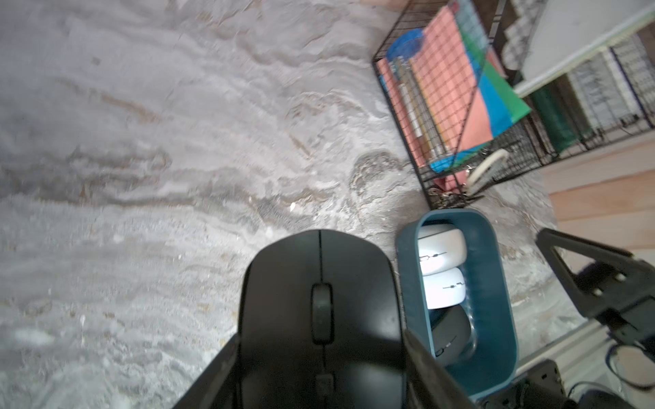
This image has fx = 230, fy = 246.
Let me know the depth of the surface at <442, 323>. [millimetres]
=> Roughly 363 mm
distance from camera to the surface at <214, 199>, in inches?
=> Roughly 12.1 in
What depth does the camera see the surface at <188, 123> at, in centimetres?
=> Roughly 31.4 cm
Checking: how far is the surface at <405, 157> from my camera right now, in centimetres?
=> Roughly 42.6 cm
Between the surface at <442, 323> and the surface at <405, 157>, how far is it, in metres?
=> Roughly 0.270 m
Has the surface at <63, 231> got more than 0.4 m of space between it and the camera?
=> No
